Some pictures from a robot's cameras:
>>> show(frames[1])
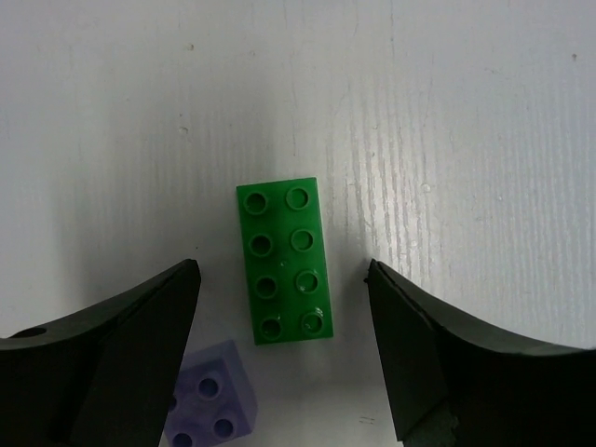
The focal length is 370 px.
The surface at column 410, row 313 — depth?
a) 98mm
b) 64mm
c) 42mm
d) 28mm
a
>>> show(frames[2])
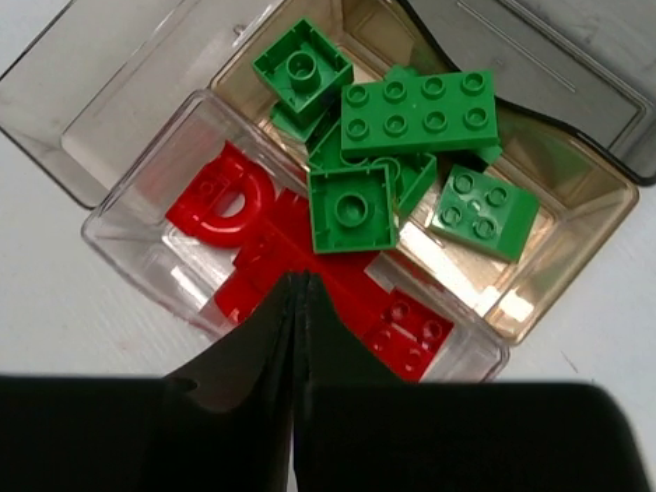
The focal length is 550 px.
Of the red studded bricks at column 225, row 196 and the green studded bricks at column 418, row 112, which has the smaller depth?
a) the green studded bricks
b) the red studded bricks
a
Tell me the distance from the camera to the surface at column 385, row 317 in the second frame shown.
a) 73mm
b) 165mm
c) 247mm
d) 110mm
c
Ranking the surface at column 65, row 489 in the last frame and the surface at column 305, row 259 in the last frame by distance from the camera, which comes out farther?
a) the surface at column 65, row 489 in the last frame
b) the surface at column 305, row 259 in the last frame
b
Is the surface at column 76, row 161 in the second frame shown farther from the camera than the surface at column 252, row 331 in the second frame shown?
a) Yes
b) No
a
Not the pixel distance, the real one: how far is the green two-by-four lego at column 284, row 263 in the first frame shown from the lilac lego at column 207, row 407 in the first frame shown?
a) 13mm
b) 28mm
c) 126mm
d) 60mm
d
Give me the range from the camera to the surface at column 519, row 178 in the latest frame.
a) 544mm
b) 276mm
b
